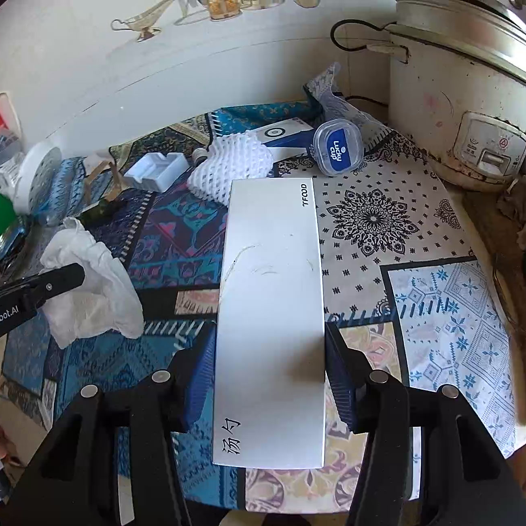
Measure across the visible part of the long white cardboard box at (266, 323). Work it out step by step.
True size ≈ 5.0 cm
Opposite edges: (217, 323), (323, 323)
Size in pixels = 323 − 217 = 106 px
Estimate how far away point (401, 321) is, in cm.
18.9
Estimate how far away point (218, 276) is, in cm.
24.9
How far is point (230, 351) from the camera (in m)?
0.109
